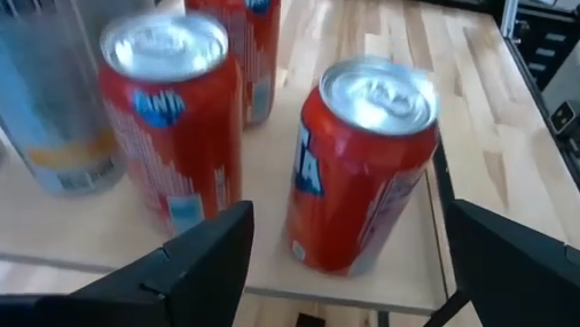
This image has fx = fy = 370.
Query: I'd like to know which is nearer the camera: pixel (x=118, y=131) or pixel (x=537, y=76).
Result: pixel (x=118, y=131)
Query: How much distance separates the camera from pixel (x=77, y=101)? Round it.
Result: 21 cm
Query: Between pixel (x=549, y=267) and pixel (x=57, y=165), which is further from where the shot was taken?
Result: pixel (x=57, y=165)
Query: what is distance of pixel (x=507, y=304) to the camera
Round it.
Result: 8 cm
